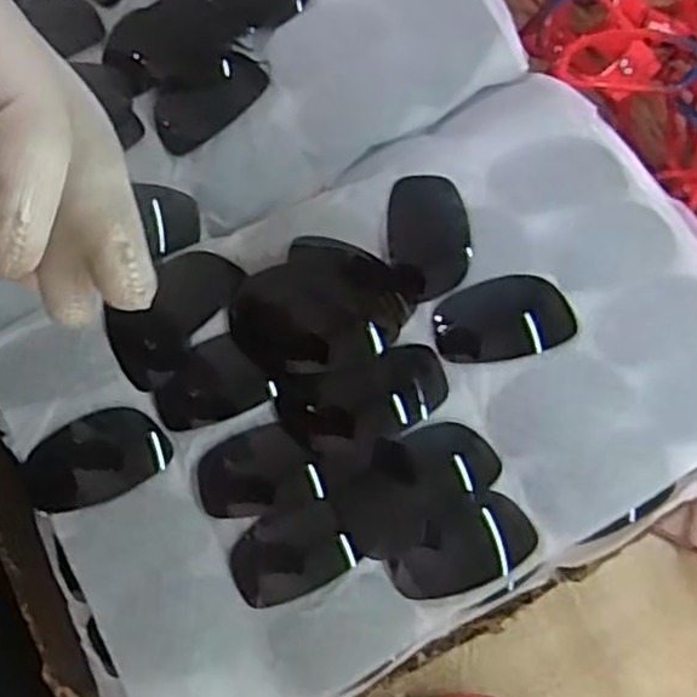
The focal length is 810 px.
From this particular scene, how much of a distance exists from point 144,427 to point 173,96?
0.146 m

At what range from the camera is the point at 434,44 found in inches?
14.40

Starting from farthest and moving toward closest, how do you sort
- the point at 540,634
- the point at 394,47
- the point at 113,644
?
the point at 540,634, the point at 394,47, the point at 113,644

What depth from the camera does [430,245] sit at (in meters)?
0.360

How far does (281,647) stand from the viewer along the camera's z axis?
0.297m

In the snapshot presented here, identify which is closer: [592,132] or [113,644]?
[113,644]

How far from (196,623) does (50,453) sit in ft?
0.316

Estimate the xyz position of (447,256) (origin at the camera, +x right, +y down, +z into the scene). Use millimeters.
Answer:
(43, -41, 361)

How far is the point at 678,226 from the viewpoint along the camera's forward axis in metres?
0.351

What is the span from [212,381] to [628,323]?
0.565 feet

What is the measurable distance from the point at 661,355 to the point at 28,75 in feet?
0.856

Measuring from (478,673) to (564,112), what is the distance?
10.67 inches

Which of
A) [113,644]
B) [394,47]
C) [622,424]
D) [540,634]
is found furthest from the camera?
[540,634]

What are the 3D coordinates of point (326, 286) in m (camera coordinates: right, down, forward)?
(-0.010, -0.026, 0.343)

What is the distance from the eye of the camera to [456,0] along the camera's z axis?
36.9 cm

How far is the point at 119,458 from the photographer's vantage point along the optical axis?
13.15 inches

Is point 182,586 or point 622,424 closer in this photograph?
point 182,586

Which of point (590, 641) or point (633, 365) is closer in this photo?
point (633, 365)

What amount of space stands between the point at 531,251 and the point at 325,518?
0.455 ft

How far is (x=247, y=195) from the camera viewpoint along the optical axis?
350mm

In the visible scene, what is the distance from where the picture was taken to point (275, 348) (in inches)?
13.54

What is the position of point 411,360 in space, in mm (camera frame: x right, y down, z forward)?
(25, 5, 341)

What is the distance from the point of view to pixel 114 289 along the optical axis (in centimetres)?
21.2
